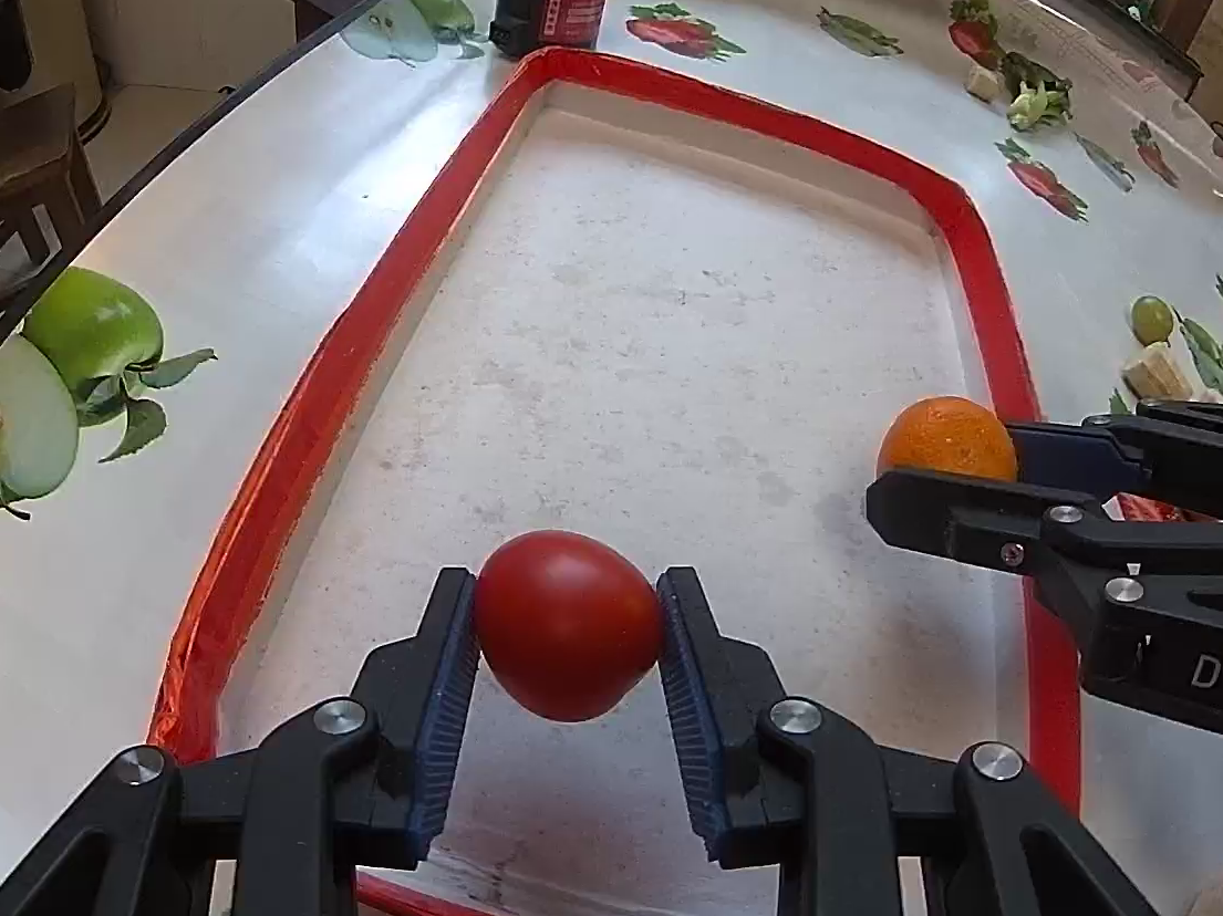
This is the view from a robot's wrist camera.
Query: If a robot asked for the rightmost of the green fruit at (4, 447) and the red tomato at (565, 612) picked the green fruit at (4, 447), did it make a mistake?
Result: yes
Query: Putting the green fruit at (4, 447) into the spot the red tomato at (565, 612) currently occupies means moving it which way in the image, left or right?
Result: right
